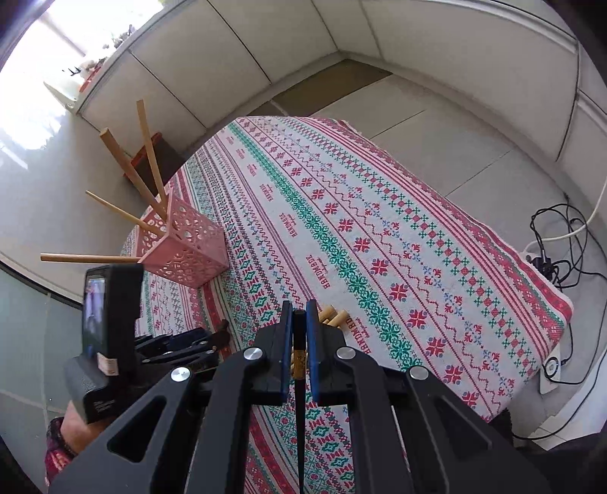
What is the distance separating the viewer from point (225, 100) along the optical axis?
0.93 m

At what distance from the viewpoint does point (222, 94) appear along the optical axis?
0.90m

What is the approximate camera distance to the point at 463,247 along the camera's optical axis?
166 millimetres

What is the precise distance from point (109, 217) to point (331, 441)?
96.2cm

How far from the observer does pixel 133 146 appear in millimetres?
894

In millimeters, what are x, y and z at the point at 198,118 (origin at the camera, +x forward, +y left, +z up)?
(953, 505, 660)

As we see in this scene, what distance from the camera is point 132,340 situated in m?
0.12

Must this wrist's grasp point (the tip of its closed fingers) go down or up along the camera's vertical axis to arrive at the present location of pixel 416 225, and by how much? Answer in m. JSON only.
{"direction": "up", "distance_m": 0.061}

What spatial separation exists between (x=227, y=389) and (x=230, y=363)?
1.3 cm

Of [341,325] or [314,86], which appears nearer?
[341,325]

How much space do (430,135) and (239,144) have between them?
1.685 ft

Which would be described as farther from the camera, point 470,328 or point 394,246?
point 394,246

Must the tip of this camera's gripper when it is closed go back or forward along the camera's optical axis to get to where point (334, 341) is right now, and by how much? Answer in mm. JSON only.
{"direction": "back", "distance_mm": 42}

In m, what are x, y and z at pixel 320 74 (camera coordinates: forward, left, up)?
(0.955, -0.104, 0.915)

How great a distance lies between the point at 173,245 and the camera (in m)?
0.21

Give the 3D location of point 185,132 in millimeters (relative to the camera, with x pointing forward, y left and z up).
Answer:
(978, 581, 607)

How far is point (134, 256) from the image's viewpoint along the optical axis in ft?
0.74

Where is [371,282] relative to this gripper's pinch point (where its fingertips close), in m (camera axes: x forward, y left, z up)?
(0.067, -0.061, 0.009)

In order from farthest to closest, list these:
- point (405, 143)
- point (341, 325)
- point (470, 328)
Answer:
point (405, 143) > point (341, 325) > point (470, 328)

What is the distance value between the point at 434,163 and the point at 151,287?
685mm

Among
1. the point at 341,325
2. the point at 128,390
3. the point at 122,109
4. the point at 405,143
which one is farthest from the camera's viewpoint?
the point at 122,109

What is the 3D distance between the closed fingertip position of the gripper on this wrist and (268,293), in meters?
0.12

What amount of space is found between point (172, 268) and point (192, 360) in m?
0.12

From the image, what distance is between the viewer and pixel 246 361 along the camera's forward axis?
7.4 cm

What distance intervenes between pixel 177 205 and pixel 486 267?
1.027 ft

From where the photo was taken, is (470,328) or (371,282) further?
(371,282)

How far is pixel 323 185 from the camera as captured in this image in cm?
26.6
